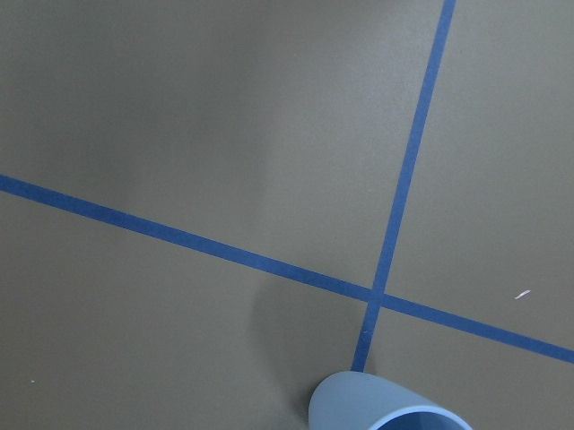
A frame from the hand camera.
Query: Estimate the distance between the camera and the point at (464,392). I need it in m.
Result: 0.315
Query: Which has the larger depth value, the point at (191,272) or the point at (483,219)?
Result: point at (483,219)
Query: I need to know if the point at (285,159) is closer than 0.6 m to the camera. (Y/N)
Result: Y.
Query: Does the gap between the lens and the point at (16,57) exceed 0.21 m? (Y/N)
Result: Y.
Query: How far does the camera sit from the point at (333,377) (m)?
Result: 0.286
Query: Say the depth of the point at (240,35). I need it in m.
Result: 0.302
